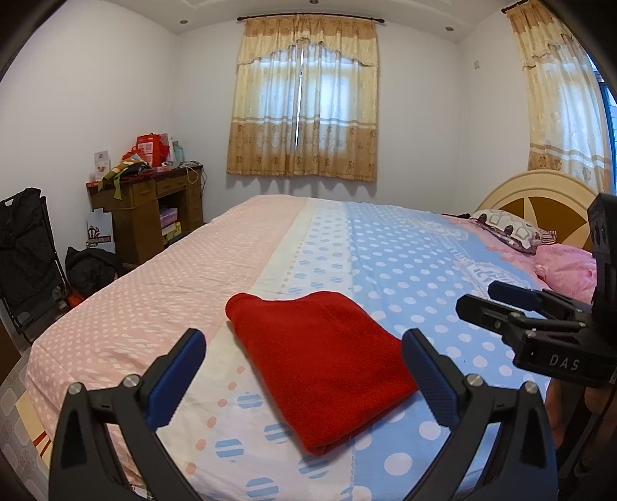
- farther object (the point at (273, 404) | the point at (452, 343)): The point at (452, 343).
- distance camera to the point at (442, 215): 56.1 in.
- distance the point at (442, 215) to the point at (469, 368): 57.4 in.
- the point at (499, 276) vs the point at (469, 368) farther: The point at (499, 276).
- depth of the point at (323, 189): 87.7 in.
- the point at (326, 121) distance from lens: 75.4 in.
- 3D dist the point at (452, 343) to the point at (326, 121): 85.1 in.
